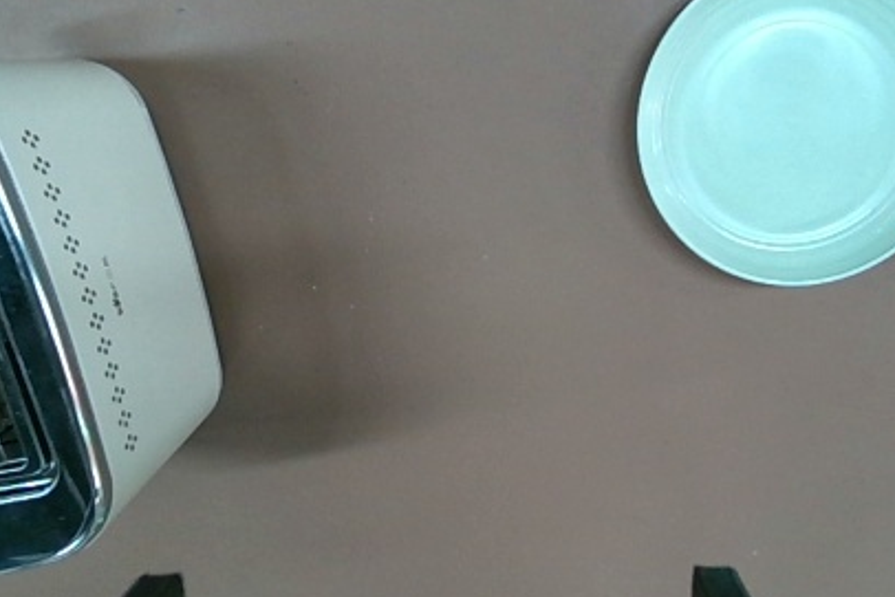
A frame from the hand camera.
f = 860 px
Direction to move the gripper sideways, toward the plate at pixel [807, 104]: right.
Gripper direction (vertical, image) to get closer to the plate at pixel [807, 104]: up.
